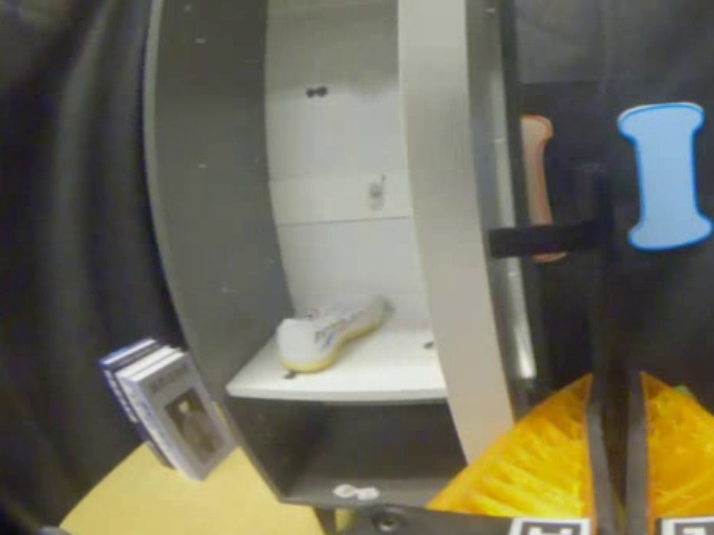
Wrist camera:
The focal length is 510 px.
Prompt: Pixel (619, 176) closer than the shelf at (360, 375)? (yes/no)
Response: no

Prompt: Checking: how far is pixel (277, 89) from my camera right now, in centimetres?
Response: 74.0 centimetres

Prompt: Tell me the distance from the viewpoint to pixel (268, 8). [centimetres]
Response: 72.1 centimetres

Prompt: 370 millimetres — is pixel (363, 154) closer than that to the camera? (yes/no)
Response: no

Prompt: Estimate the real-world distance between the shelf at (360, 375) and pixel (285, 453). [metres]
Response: 0.231 metres

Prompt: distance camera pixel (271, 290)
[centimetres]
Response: 75.1 centimetres

